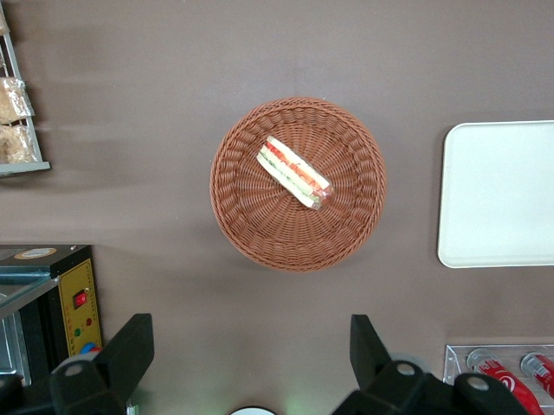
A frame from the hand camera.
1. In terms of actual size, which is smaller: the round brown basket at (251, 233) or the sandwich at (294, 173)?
sandwich
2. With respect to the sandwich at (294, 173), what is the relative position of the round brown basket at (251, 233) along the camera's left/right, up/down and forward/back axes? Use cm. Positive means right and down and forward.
-7.4, 9.9, 10.0
